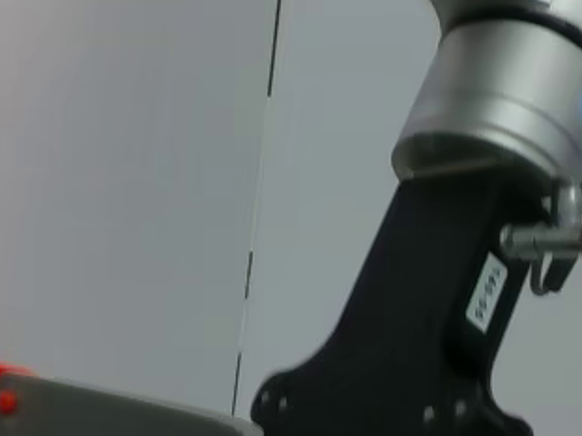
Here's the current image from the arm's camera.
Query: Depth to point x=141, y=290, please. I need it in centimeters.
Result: About 81.5 centimeters.
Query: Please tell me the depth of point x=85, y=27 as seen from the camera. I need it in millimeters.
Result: Roughly 718 millimeters from the viewpoint.
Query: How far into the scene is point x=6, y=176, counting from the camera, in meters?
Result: About 0.662 meters.
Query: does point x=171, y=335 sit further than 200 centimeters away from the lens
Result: no
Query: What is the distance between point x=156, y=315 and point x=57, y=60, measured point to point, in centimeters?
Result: Best guess: 22.4 centimeters.
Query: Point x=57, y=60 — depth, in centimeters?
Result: I'd estimate 69.4 centimeters.
